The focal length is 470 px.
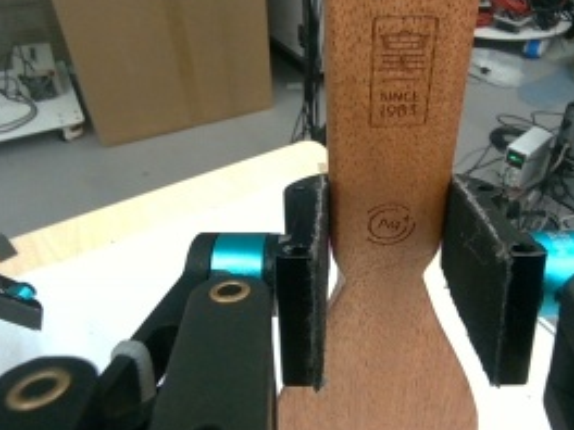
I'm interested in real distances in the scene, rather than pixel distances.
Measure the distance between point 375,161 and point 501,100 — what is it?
7.725ft

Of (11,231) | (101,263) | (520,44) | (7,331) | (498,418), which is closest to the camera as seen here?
(498,418)

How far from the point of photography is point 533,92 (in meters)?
2.21

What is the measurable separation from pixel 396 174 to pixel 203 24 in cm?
194.0

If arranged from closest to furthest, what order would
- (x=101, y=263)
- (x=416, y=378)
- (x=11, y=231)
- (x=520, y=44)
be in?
1. (x=416, y=378)
2. (x=101, y=263)
3. (x=11, y=231)
4. (x=520, y=44)

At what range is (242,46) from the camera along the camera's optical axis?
1.96 metres

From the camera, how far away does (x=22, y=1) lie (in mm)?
2186

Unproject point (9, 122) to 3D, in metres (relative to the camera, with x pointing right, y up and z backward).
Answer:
(-1.098, 0.372, -1.992)

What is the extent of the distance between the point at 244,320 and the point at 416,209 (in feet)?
0.16

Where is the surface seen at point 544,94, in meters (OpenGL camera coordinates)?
(1.269, 0.595, -2.176)

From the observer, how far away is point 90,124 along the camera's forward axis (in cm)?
212.2

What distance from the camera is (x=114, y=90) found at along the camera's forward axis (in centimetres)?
188.8

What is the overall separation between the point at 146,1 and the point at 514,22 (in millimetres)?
1928

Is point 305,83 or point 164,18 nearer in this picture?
point 305,83

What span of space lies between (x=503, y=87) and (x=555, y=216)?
3.407ft

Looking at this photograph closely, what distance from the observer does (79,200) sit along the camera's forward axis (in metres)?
1.74

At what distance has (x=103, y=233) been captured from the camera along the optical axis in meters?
0.61

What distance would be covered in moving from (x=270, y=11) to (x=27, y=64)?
1129mm

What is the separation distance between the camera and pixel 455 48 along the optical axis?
3.13 inches

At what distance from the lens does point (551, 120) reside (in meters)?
2.00

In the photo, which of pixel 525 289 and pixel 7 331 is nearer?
pixel 525 289

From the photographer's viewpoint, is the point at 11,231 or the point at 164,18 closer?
the point at 11,231

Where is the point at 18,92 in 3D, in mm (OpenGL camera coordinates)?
(-1155, 536, -2154)
